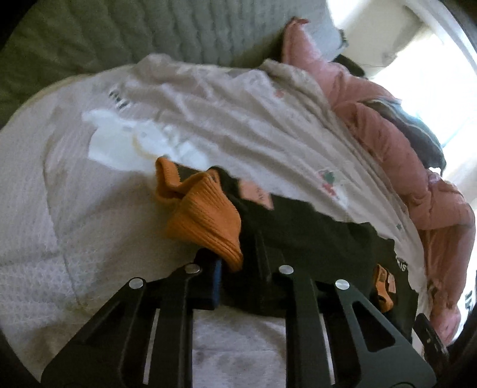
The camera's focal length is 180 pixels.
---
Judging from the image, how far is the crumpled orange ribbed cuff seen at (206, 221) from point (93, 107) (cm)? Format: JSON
{"estimate_cm": 16.6}
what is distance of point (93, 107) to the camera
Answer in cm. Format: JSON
{"estimate_cm": 12.7}
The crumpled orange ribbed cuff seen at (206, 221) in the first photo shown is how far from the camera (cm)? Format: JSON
{"estimate_cm": 8.8}
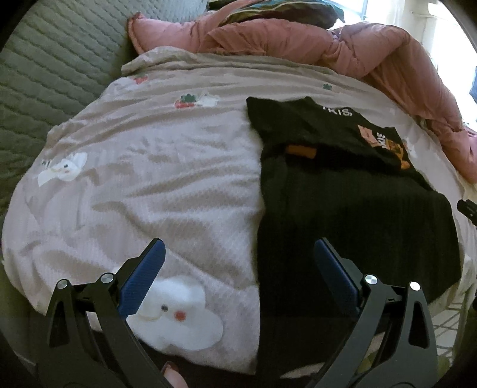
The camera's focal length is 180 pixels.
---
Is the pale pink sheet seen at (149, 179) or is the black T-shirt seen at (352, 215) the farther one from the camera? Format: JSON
{"estimate": "pale pink sheet"}
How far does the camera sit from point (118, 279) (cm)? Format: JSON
{"estimate_cm": 6.4}
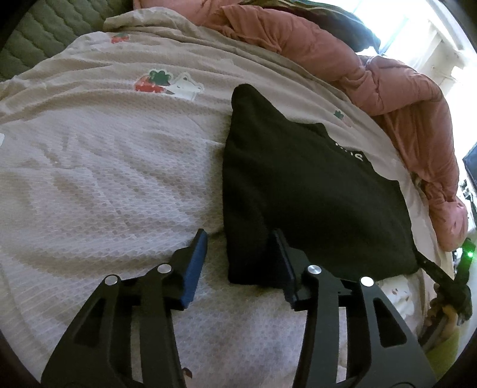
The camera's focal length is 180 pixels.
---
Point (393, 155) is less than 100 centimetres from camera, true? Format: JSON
{"estimate": true}
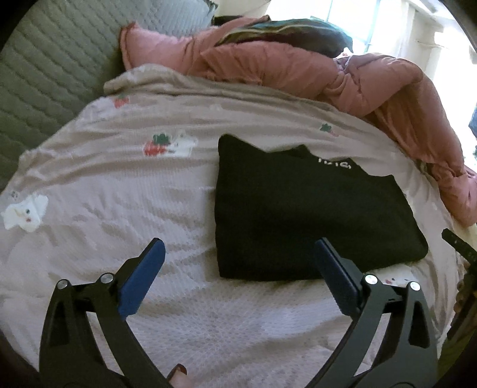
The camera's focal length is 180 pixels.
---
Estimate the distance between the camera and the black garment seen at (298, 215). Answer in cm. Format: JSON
{"estimate_cm": 21.2}
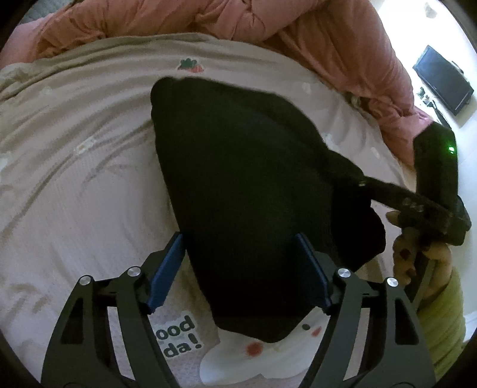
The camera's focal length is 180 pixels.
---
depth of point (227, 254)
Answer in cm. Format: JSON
{"estimate_cm": 10.0}
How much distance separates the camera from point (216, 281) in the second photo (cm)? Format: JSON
{"estimate_cm": 13.3}
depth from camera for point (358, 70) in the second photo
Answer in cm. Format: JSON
{"estimate_cm": 46.1}
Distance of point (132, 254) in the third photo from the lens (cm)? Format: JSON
{"estimate_cm": 8.6}
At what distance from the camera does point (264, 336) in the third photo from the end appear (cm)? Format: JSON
{"estimate_cm": 9.0}
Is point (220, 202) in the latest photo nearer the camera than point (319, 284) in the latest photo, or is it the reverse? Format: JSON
{"estimate": "point (319, 284) in the latest photo"}
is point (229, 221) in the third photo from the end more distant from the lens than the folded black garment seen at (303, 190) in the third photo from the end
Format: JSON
{"estimate": false}
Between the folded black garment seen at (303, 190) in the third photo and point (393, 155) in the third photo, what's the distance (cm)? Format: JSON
{"estimate_cm": 61.6}
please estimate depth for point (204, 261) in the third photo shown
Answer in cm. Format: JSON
{"estimate_cm": 10.3}
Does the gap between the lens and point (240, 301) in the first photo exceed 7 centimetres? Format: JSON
{"estimate": true}
